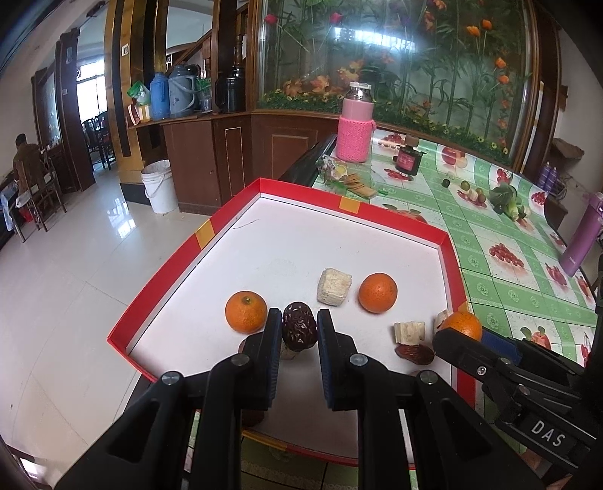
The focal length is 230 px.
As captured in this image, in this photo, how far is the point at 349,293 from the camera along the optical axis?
0.201m

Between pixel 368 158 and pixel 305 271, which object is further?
pixel 368 158

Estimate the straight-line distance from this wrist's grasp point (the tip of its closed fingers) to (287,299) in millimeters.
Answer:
60

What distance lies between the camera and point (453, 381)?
137 millimetres

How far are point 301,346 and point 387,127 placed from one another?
131.7cm

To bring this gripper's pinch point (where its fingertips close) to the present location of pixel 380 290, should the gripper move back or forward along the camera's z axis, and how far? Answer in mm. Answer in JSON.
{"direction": "forward", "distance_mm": 40}

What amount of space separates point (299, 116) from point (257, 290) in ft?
4.130

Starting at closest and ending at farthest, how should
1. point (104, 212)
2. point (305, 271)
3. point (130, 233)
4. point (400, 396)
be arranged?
point (400, 396), point (305, 271), point (130, 233), point (104, 212)

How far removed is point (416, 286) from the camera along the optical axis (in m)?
0.214

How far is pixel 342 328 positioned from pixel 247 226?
0.152 meters

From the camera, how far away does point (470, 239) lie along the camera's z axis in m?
0.295

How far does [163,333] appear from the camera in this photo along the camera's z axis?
152 mm

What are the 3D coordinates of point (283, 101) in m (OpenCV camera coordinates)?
(-0.091, -0.910, 1.169)

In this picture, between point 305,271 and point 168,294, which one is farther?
point 305,271

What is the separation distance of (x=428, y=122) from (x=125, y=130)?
2.196m

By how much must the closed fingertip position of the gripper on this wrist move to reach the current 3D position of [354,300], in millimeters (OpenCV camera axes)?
(48, 5, 65)

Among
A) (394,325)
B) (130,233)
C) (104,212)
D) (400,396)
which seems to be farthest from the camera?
(104,212)

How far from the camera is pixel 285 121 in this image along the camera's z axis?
1189 mm

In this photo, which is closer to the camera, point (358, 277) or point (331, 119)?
point (358, 277)

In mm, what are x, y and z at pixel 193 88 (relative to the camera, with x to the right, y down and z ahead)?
(-646, -1019, 1040)

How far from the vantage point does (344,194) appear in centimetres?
36.2

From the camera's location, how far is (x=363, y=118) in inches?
16.24

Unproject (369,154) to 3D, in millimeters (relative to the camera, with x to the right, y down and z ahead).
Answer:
(182, -259, 544)

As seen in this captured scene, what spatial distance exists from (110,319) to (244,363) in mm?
1294

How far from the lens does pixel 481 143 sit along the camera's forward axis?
99.4cm

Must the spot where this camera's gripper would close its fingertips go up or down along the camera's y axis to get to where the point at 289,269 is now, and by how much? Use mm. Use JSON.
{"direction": "up", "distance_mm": 21}

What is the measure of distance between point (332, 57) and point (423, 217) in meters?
1.199
